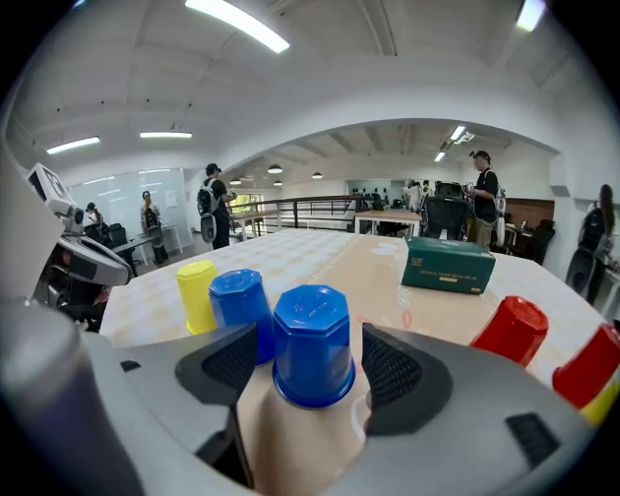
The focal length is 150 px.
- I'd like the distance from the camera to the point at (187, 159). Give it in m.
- It's roughly 3.090 metres from the lens.
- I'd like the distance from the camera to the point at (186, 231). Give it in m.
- It's roughly 3.547 metres from the lens.
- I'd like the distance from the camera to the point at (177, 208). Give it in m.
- It's roughly 3.256 metres from the lens.
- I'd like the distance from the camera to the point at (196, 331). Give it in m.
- It's roughly 0.139 metres from the lens.
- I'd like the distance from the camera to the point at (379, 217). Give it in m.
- It's roughly 1.571 metres from the lens.
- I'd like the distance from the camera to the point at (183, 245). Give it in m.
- It's roughly 3.467 metres from the lens.
